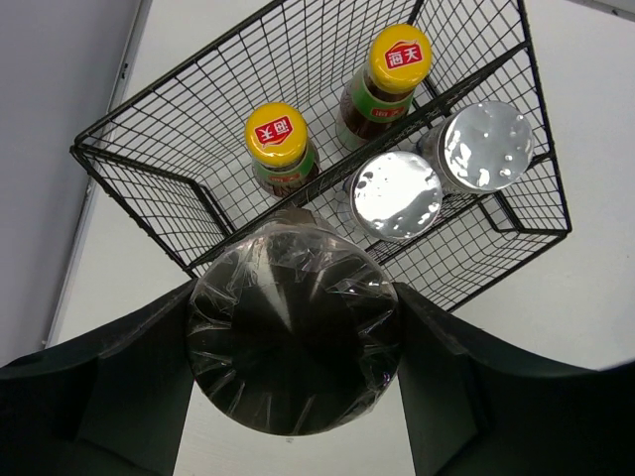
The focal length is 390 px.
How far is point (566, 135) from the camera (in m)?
0.425
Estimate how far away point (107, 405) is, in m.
0.077
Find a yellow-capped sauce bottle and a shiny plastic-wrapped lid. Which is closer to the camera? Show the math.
Yellow-capped sauce bottle: pixel (285, 159), depth ~ 20.6 cm
Shiny plastic-wrapped lid: pixel (294, 331), depth ~ 11.1 cm
Depths: 11.1 < 20.6
Answer: shiny plastic-wrapped lid
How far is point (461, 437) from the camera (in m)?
0.077
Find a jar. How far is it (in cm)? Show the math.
Position in the image: (479, 151)
Endpoints: (456, 113), (505, 186)
Apparent size = sqrt((505 - 456)**2 + (186 - 113)**2) = 88 px
Physical size ~ 5.6 cm
Depth = focal length * physical size / apparent size = 390 * 5.6 / 88 = 24.8 cm
